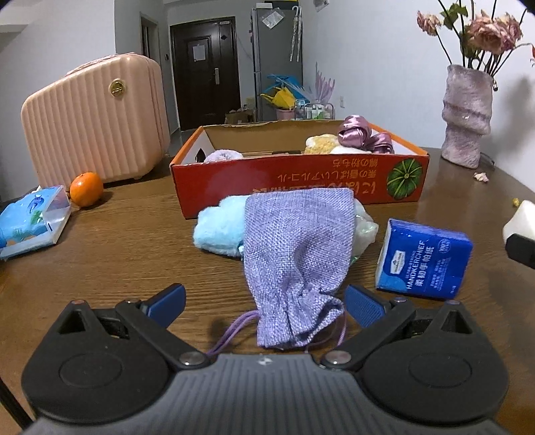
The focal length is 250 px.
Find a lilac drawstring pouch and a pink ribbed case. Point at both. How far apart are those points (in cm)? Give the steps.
Lilac drawstring pouch: at (298, 254), depth ≈ 16.4 cm
Pink ribbed case: at (97, 117), depth ≈ 32.9 cm
Difference across the image ≈ 37.1 cm
Depth difference = 32.9 - 16.4 = 16.5 cm
Total distance = √(difference across the image² + depth difference²) = √(37.1² + 16.5²) = 40.6 cm
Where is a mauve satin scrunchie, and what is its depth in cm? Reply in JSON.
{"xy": [363, 136], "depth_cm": 34.3}
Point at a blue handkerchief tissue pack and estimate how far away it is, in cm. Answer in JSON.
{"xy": [423, 264], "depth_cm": 16.4}
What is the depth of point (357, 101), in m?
1.40
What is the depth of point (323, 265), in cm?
16.7
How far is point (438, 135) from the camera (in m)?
0.77
